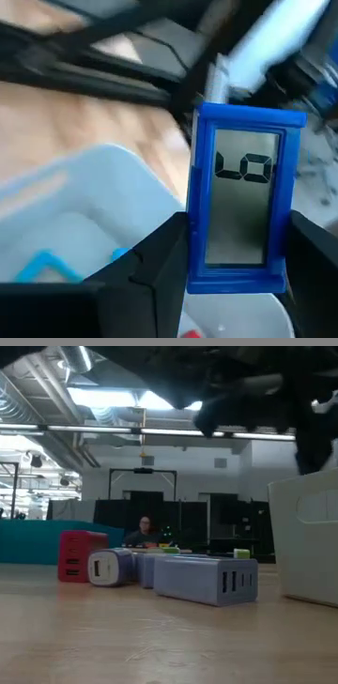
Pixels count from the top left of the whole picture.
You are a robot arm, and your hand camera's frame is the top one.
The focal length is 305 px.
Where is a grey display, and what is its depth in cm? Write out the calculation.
Position in the image: (238, 199)
Endpoints: (236, 264), (247, 132)
Size in pixels = √((247 − 236)² + (264 − 132)²) = 132 px
Physical size ≈ 4.3 cm
Depth = focal length × physical size / size in pixels = 305 × 4.3 / 132 = 9.9 cm
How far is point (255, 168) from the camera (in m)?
0.097
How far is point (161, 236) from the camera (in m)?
0.083
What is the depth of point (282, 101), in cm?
62.4
